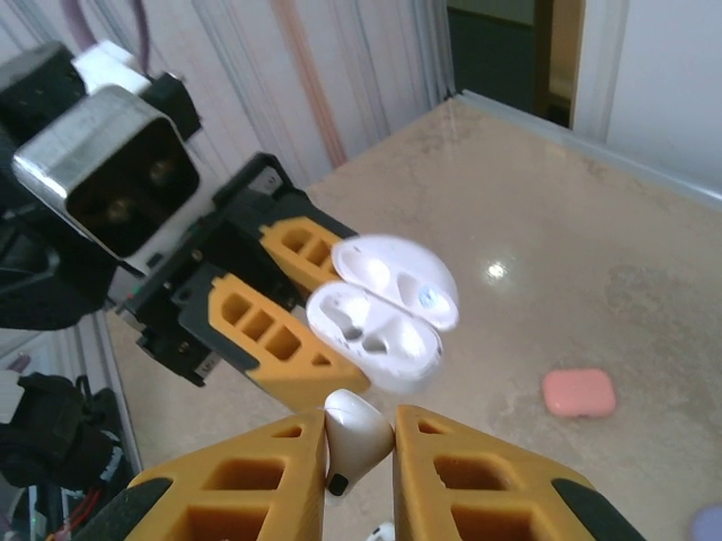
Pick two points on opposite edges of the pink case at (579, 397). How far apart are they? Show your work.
Real size ≈ 4.5 cm
Opposite edges: (579, 369), (579, 417)
Size in the image = 417 - 369 = 48 px
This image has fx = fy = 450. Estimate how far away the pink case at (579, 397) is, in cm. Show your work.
Depth = focal length * real size / size in the image = 450 * 4.5 / 48 = 42.2 cm
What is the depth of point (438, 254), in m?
0.590
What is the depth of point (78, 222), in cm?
12.9
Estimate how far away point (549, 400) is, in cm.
41.4
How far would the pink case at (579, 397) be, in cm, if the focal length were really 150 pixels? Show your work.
Depth = focal length * real size / size in the image = 150 * 4.5 / 48 = 14.1 cm
